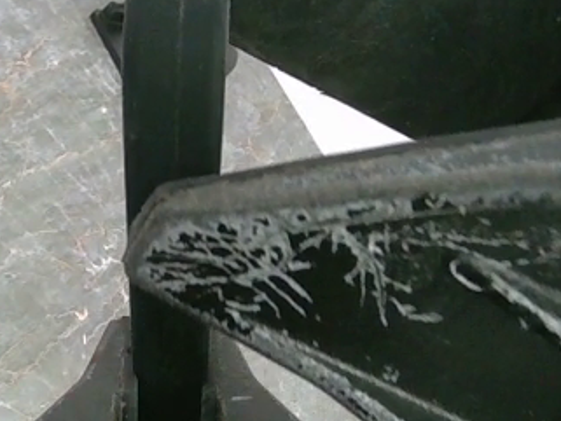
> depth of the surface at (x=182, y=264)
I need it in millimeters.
It's about 77 mm away.
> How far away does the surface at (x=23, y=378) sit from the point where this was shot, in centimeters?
It's roughly 40.6 cm from the lens.
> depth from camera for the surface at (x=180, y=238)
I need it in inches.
I'd estimate 2.9 in.
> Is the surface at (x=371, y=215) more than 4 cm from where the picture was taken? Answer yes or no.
yes
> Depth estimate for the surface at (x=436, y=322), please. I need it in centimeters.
It's roughly 8.0 cm from the lens.
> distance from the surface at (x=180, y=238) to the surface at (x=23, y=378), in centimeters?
About 37.7 cm apart.
